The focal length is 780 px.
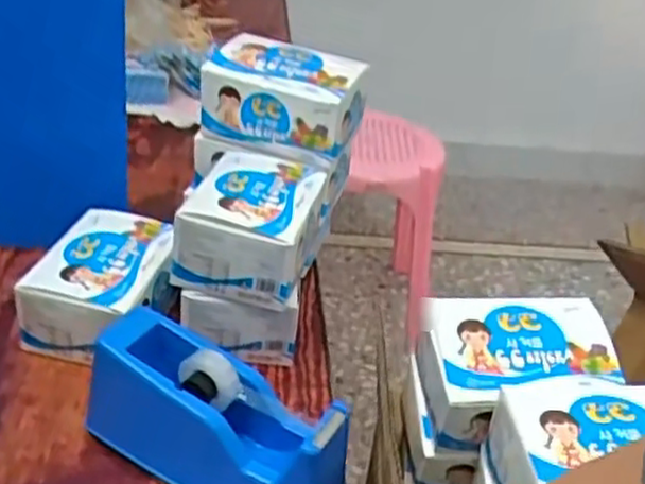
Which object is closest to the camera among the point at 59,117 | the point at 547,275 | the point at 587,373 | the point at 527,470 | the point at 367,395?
the point at 527,470

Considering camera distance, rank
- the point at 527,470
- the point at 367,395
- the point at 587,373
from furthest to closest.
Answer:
the point at 367,395 > the point at 587,373 > the point at 527,470

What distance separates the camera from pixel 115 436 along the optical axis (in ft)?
2.02

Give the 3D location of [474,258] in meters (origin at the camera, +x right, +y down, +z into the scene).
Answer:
(0.446, 0.048, 2.276)

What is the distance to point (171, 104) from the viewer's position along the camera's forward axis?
1253mm

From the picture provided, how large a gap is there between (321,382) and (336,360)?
1.06 m

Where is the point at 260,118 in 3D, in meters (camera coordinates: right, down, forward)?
(-0.062, -0.124, 0.780)

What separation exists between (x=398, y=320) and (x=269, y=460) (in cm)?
141.9

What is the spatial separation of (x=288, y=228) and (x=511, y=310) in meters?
0.20

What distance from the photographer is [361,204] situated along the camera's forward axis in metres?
2.33

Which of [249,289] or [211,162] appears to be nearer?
[249,289]

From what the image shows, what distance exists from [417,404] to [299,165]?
26.6cm

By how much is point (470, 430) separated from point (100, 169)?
0.45m

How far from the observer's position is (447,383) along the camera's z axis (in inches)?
22.99

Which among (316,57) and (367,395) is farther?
(367,395)

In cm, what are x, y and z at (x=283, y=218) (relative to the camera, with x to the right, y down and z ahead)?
(-3.4, -2.1, 68.5)

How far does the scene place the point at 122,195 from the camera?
81.8 cm

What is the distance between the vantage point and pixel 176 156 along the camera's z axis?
1105 millimetres

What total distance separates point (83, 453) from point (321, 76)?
1.384 feet

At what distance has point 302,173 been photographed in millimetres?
772

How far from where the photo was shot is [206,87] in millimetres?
792

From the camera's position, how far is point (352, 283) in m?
2.11
